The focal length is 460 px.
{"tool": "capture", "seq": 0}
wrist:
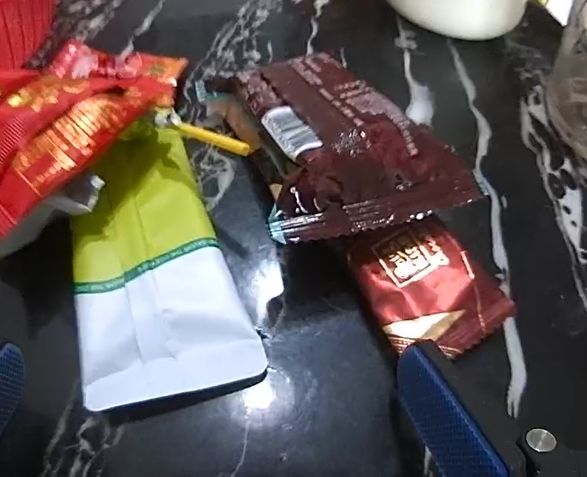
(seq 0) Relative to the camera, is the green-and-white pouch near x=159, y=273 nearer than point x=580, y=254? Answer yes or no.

yes

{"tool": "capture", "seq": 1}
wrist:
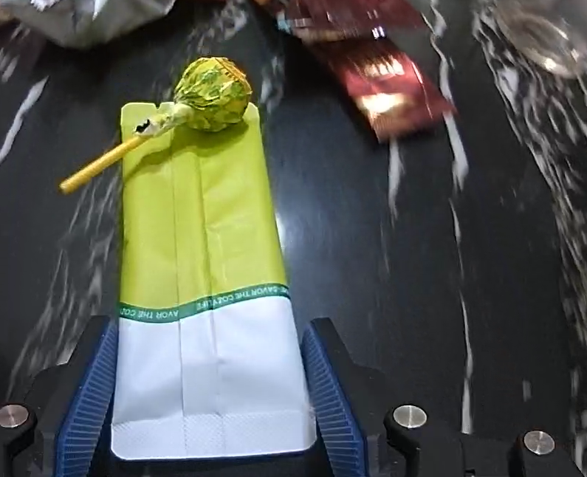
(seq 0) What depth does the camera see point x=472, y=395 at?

roughly 0.089 metres

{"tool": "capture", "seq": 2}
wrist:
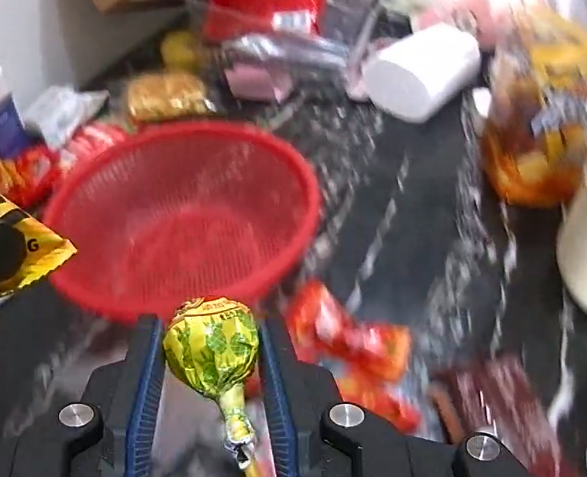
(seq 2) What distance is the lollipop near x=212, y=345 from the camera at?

roughly 0.109 metres

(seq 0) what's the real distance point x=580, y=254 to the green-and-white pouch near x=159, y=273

roughly 0.158 metres

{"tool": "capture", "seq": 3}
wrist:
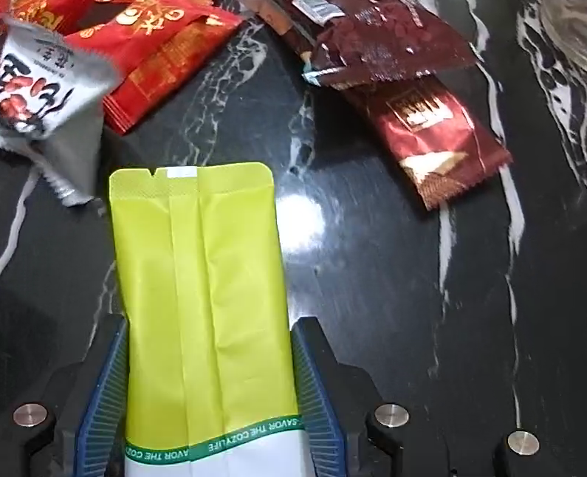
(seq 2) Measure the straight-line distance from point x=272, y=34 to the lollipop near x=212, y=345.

roughly 0.431 metres

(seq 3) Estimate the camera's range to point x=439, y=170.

roughly 0.149 metres

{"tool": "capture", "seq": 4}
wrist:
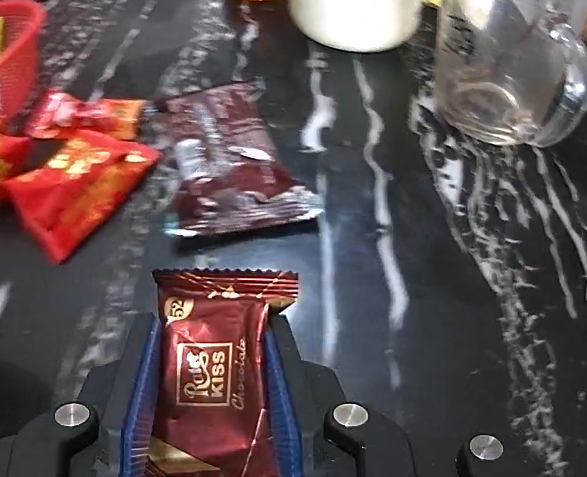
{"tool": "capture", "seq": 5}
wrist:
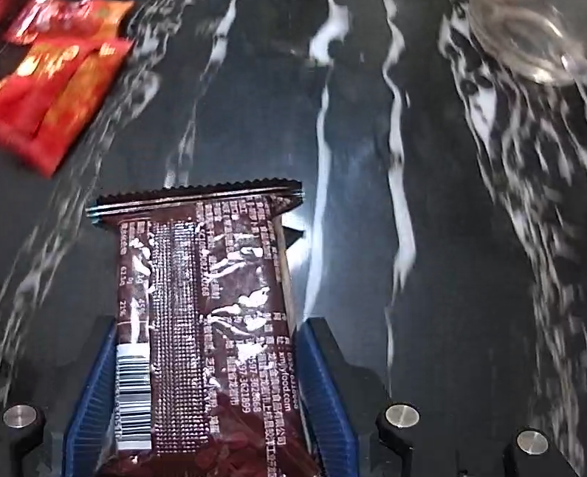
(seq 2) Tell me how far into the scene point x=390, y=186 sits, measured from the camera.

roughly 0.369 metres

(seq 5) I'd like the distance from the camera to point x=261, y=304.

roughly 0.110 metres

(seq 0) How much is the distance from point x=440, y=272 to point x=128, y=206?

roughly 0.104 metres

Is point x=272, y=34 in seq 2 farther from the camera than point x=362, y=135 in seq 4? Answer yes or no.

yes

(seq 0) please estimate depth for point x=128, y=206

roughly 0.147 metres

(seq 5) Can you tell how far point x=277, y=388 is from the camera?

roughly 0.100 metres

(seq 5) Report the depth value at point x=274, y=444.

roughly 0.094 metres

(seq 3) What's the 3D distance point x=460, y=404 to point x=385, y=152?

roughly 0.092 metres

